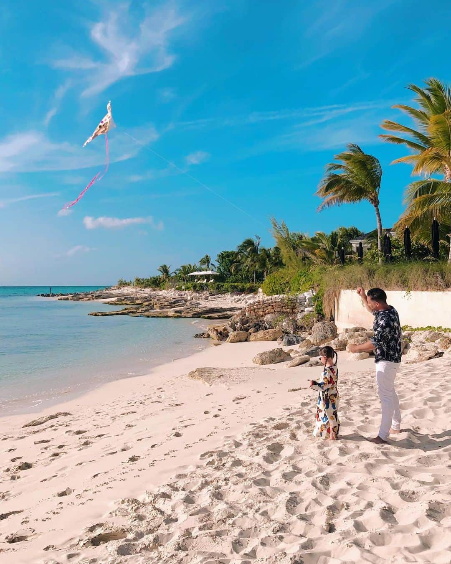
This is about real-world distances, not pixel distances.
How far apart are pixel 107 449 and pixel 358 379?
4663mm

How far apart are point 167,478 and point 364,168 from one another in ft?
58.3

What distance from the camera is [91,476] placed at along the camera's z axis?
14.4ft

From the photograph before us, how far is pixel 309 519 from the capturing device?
3002 millimetres

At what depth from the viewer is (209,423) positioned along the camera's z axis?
5.78 metres

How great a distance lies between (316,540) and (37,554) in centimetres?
193

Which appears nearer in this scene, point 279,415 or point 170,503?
point 170,503

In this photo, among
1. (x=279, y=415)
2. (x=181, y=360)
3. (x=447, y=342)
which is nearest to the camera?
(x=279, y=415)

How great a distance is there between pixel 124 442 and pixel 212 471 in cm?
193

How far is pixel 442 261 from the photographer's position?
522 inches

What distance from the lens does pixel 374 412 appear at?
17.7 ft

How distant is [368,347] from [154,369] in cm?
865

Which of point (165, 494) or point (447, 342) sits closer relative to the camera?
point (165, 494)

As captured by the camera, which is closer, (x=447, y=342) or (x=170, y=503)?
(x=170, y=503)

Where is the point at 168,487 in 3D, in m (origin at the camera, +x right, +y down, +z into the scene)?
(-0.51, 1.84, 3.71)

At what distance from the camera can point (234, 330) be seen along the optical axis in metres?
18.0

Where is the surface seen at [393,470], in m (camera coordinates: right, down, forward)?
(1.47, 1.66, 3.65)

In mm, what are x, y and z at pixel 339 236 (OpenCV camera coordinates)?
(10203, -4085, 37125)

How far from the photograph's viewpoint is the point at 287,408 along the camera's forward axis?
6.05 m

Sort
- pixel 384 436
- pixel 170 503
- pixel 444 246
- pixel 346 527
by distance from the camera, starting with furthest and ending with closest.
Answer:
pixel 444 246 > pixel 384 436 > pixel 170 503 > pixel 346 527

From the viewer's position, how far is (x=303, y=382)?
8070 mm

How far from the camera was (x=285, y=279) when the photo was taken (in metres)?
22.6

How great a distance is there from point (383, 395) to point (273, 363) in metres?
6.57
